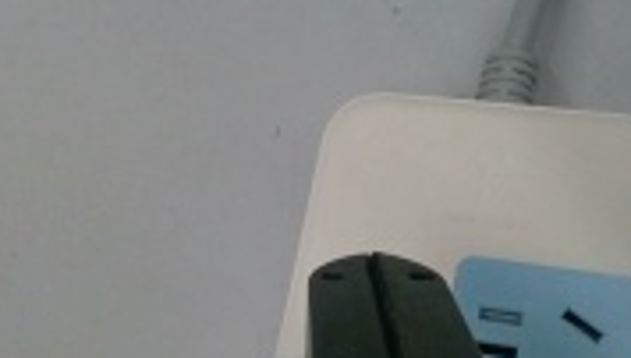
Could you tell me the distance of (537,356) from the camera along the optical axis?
136 millimetres

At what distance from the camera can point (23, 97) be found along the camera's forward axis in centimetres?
21.6

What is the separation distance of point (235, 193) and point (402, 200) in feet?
0.178

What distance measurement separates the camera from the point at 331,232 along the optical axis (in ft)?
0.501

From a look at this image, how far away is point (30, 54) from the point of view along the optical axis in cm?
22.1

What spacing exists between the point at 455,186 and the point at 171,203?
77mm

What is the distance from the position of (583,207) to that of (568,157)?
1.0 centimetres

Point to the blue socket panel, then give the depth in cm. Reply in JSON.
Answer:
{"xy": [558, 342], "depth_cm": 13.6}

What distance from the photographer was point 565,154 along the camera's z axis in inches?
5.92

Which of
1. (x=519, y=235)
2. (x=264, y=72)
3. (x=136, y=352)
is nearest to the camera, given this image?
(x=519, y=235)

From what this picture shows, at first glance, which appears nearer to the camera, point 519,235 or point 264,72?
point 519,235

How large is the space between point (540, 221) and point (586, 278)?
13 mm

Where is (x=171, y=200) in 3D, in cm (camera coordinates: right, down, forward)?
(-3.6, 0.6, 19.5)

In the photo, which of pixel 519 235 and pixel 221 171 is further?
pixel 221 171

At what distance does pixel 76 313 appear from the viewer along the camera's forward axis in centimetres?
18.8

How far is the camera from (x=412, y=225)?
0.492ft

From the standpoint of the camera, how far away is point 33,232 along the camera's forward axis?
7.83 inches

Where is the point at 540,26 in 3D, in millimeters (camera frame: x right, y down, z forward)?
(54, -36, 193)
